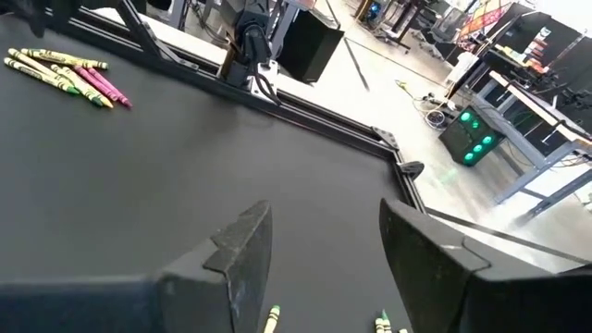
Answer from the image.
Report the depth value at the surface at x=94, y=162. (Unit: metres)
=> about 0.338 m
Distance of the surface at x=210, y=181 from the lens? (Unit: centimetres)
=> about 39.3 cm
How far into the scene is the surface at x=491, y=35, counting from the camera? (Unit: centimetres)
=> about 344.3 cm
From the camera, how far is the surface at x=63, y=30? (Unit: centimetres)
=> about 47.3 cm
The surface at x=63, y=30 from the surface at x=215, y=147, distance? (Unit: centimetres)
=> about 31.6 cm
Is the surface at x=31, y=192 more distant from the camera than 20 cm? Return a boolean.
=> true
